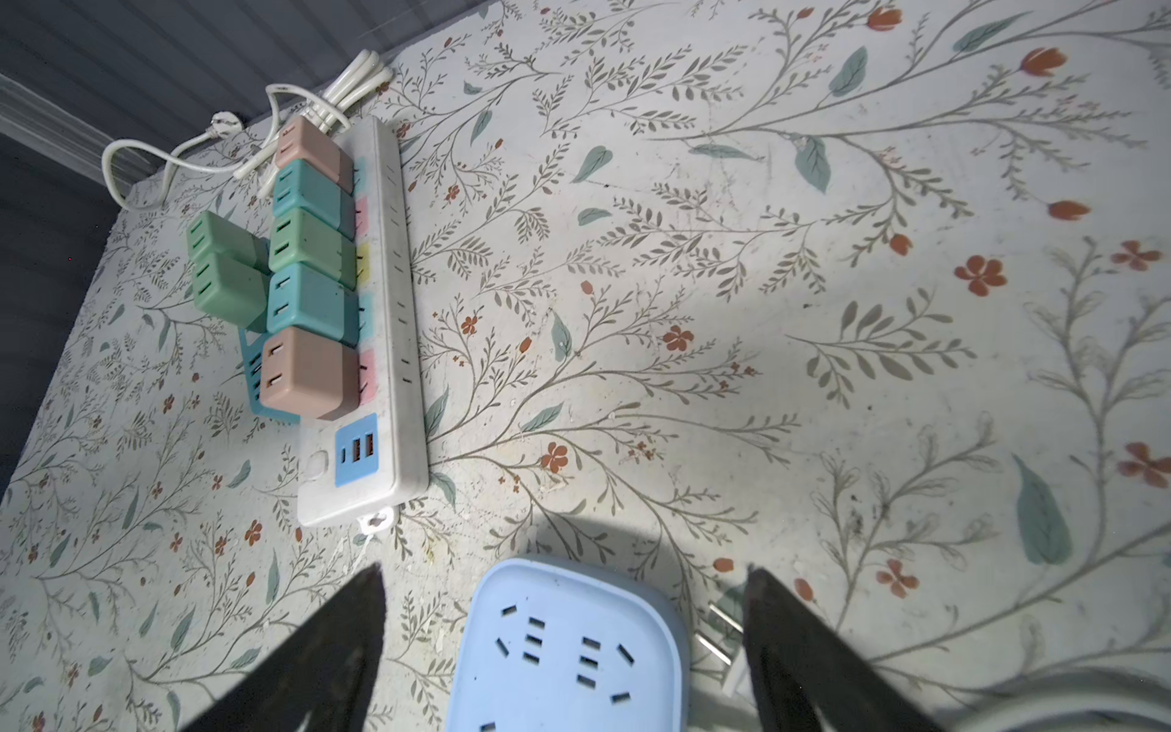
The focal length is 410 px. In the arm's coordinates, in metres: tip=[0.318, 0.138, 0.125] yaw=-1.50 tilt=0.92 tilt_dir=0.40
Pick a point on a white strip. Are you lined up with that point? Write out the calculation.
White strip: at (392, 304)
Where the gripper would land if lowered vertically: (655, 561)
Offset right in the picture ~ -0.158 m
Offset up in the picture ~ 0.149 m
Picture right, in the arm's axes = (cos(yaw), sin(yaw)) = (cos(-1.50), sin(-1.50)) = (0.071, -0.997)
Picture up, in the arm's axes = (-sin(yaw), cos(yaw)) = (0.997, 0.071)
Move = offset right * picture right + offset up * picture up = -0.158 * (0.071, -0.997) + 0.149 * (0.997, 0.071) = (0.137, 0.168) m
Goal = tip + move = (0.318, 0.138) + (0.137, 0.168) = (0.455, 0.306) m
Distance to move = sqrt(0.137**2 + 0.168**2) = 0.217 m
Lined up (within 0.02 m)? 0.217 >= 0.02, so no
